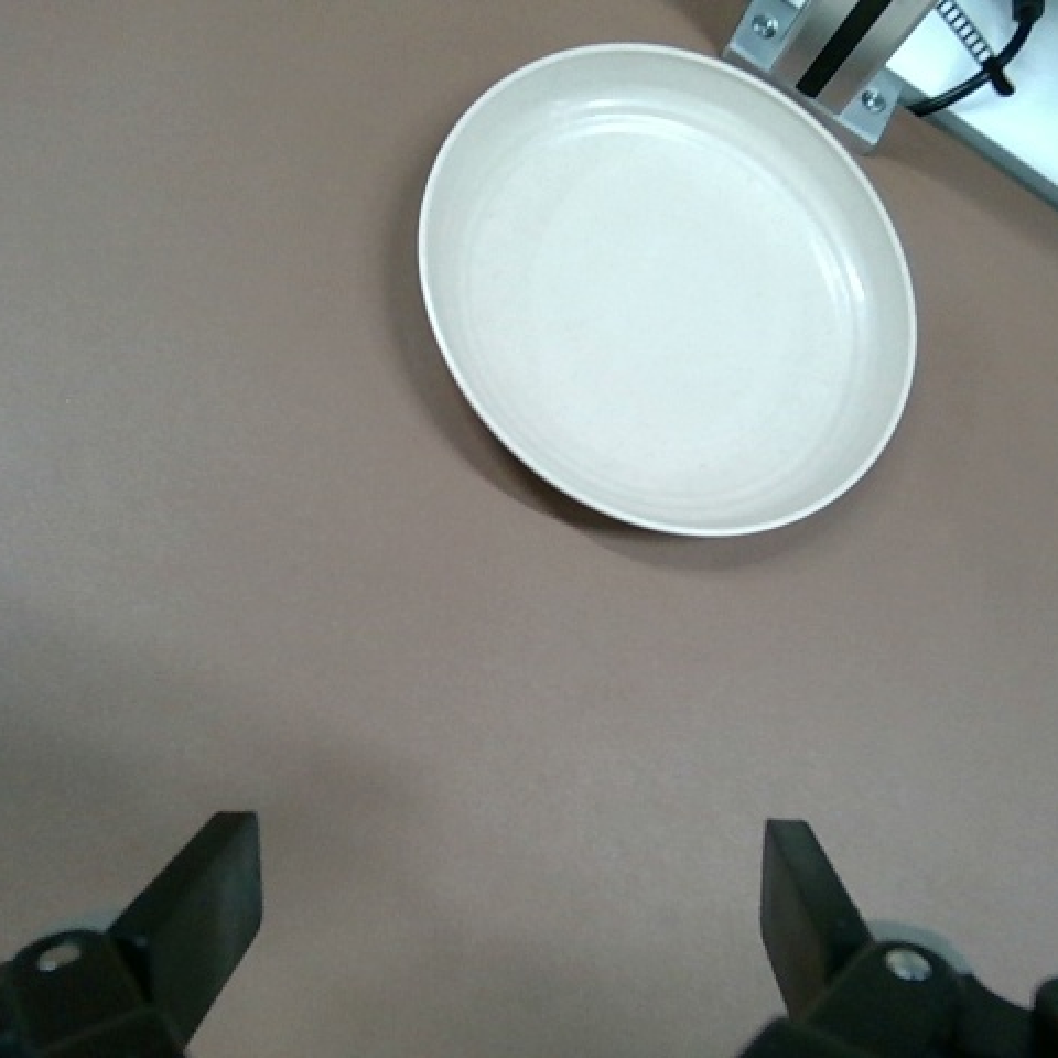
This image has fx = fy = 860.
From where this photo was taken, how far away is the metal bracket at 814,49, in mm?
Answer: 361 millimetres
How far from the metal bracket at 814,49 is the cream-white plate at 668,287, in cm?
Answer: 12.9 centimetres
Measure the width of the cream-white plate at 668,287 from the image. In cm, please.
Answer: 19.7 centimetres
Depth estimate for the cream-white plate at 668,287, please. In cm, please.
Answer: 33.9 centimetres
